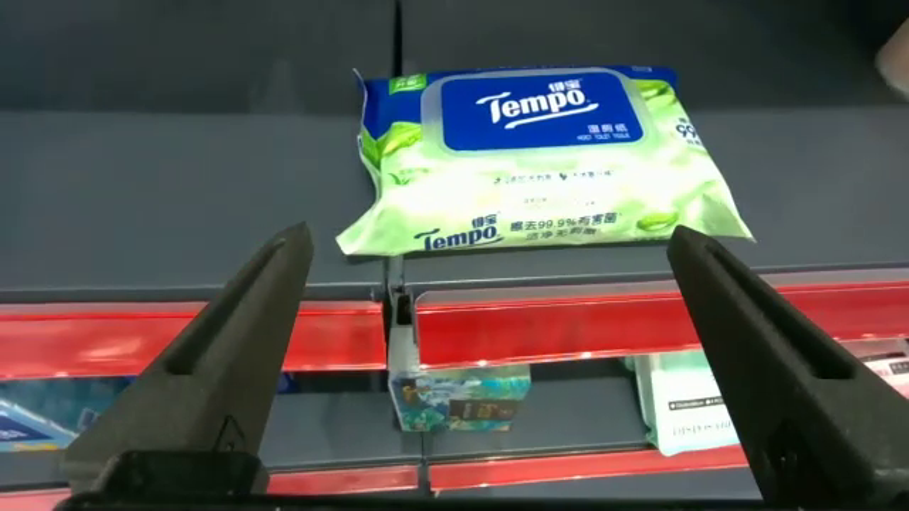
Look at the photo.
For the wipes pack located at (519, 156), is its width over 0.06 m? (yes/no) yes
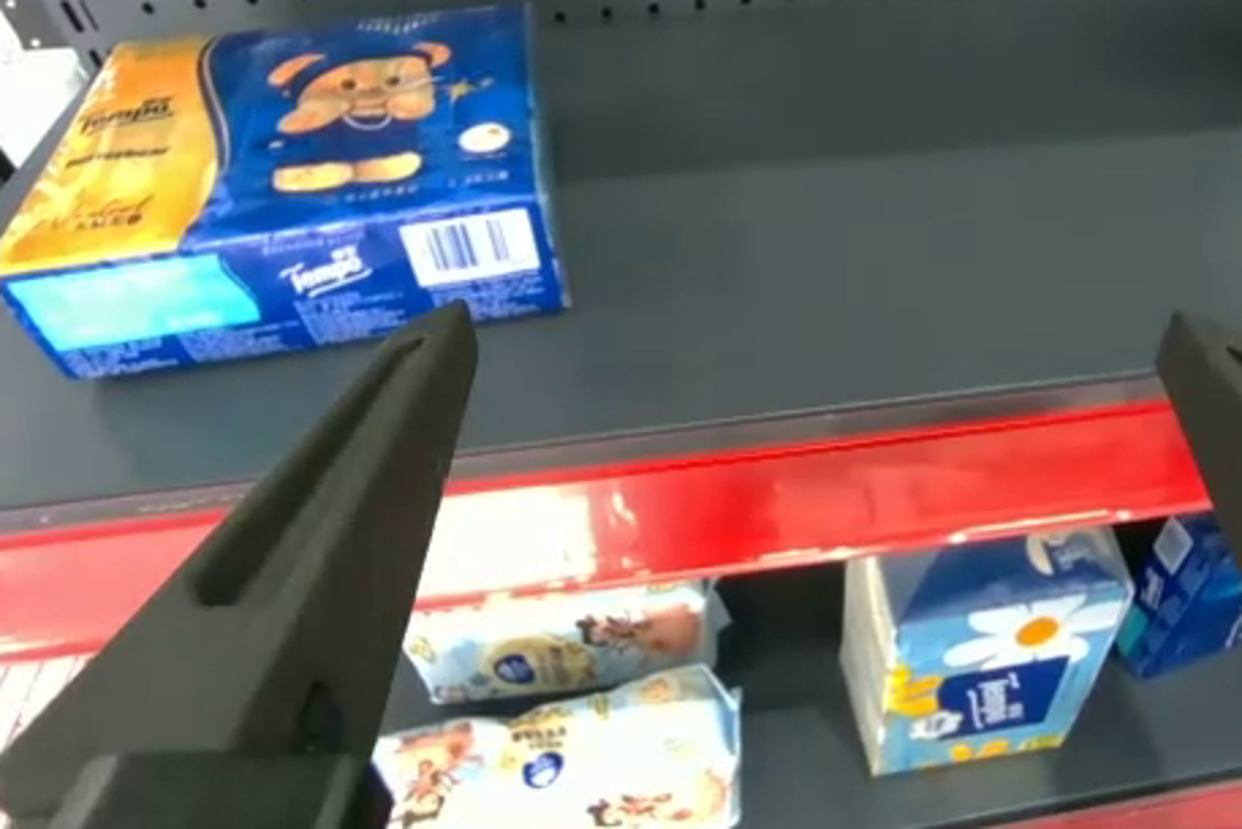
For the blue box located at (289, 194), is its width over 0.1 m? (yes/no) yes
